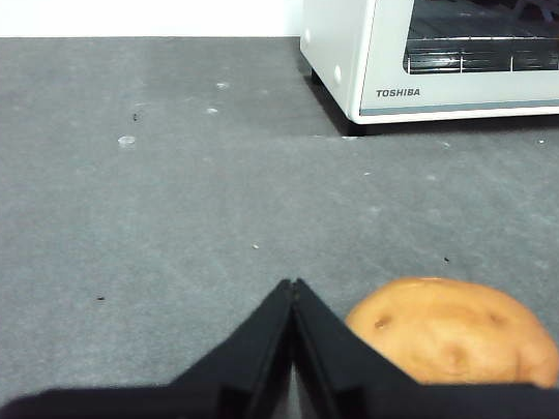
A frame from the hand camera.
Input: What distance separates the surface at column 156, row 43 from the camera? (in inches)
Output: About 26.2 in.
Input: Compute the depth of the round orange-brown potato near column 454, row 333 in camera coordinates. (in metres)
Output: Approximately 0.188 m.
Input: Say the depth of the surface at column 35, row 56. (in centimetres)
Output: 60.5 cm.
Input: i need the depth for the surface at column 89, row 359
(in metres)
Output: 0.238 m, roughly.
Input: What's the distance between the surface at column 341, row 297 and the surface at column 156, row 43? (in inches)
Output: It comes to 20.7 in.
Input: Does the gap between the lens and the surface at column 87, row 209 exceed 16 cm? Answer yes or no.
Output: yes
